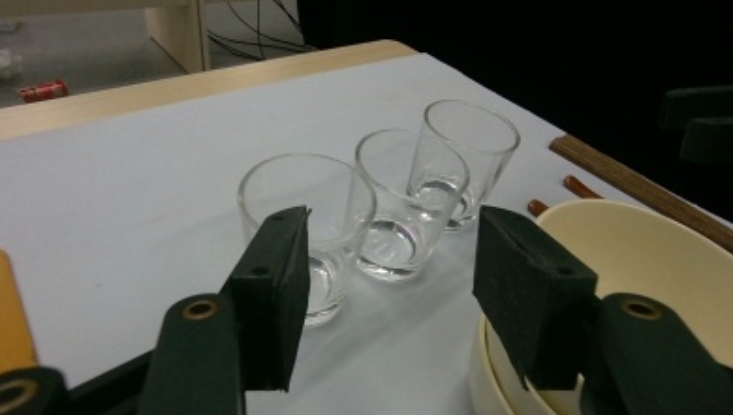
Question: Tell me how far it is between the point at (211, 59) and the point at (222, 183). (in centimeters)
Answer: 182.0 centimeters.

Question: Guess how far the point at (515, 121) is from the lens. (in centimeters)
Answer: 51.3 centimeters.

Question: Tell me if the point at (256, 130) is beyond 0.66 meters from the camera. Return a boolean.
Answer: False

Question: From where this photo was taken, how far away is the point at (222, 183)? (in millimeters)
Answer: 338 millimeters.

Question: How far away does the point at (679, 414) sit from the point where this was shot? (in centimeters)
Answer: 4.7 centimeters.

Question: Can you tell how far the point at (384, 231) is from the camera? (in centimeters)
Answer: 25.5 centimeters.

